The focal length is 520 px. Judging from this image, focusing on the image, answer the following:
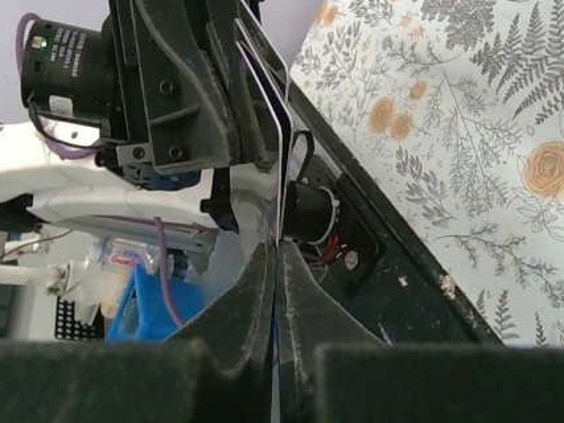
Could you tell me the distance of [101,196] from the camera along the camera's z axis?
50.9cm

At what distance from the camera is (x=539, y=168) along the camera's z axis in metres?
0.370

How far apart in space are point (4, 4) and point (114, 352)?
0.751 meters

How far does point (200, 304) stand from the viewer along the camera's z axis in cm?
86.8

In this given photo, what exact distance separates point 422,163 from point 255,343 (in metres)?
0.428

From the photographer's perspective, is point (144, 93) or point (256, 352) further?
point (144, 93)

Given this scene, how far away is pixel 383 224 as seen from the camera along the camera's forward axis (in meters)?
0.515

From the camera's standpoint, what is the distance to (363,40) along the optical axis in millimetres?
610

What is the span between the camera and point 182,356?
0.034 meters

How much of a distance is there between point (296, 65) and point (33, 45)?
50.8 centimetres

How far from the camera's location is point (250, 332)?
0.274 ft

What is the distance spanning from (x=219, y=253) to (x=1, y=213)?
0.396 metres

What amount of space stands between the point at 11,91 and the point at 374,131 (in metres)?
0.504

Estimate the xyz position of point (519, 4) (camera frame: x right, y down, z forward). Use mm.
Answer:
(196, -170, 415)

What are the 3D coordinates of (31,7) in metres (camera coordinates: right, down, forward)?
(-0.325, -0.264, 0.653)

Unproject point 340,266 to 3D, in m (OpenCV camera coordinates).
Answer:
(0.062, 0.058, 0.556)

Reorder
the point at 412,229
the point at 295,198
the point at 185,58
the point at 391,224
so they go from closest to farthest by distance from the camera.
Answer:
the point at 185,58
the point at 412,229
the point at 391,224
the point at 295,198

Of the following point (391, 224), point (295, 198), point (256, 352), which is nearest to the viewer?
point (256, 352)

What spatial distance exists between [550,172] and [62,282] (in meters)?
1.315

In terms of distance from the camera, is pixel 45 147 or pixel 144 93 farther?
pixel 45 147

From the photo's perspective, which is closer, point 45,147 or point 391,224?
point 45,147

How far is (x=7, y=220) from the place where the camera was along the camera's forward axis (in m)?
0.522

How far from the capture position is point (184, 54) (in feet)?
0.661
